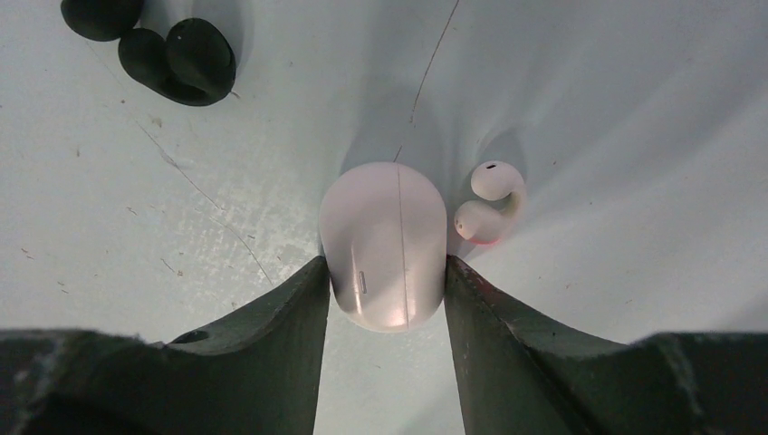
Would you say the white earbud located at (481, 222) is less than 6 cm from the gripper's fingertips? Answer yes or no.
yes
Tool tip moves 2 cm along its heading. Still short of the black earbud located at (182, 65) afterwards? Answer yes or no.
no
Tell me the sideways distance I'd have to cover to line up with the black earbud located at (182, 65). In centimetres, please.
left: 4.9 cm
